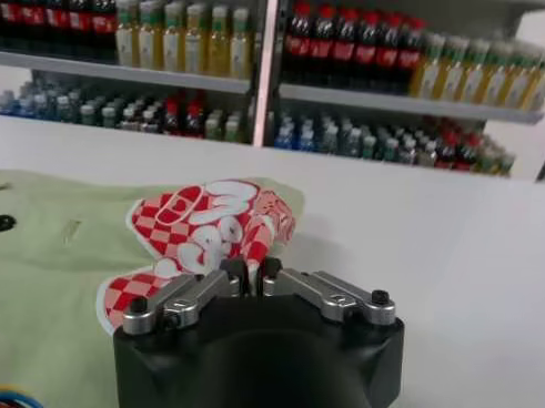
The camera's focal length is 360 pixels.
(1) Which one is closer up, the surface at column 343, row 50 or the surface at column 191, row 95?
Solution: the surface at column 343, row 50
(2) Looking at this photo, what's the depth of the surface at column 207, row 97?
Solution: 139.4 cm
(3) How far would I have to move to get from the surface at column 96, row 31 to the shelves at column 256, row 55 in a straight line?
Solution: 52.9 cm
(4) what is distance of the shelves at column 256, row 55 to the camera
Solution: 104.4 cm
